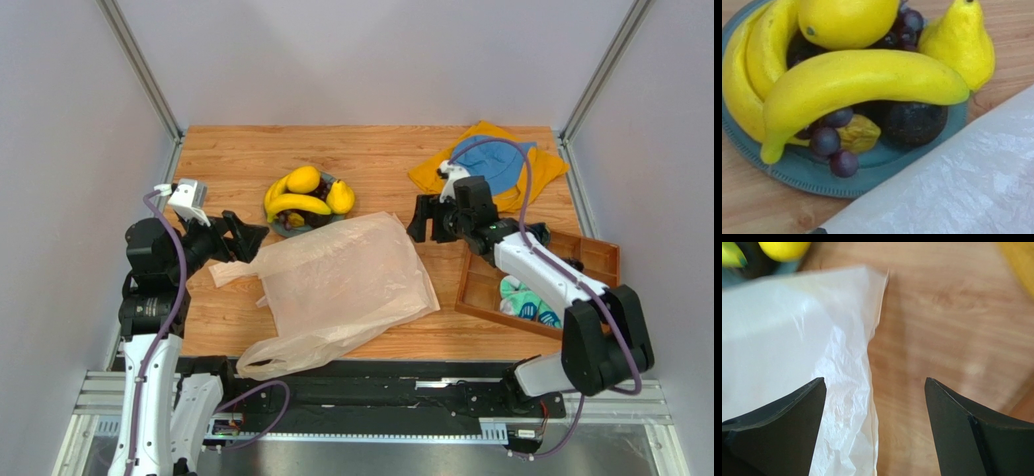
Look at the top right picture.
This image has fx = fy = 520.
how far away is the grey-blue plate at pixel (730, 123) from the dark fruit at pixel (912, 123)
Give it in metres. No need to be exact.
Straight line: 0.14 meters.

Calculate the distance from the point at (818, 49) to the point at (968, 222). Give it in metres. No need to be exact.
About 0.18 meters apart.

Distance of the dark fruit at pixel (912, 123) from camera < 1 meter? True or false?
true

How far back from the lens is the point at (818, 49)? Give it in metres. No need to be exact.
Roughly 0.42 meters from the viewpoint.

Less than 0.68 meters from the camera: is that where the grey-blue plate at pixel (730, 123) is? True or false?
true

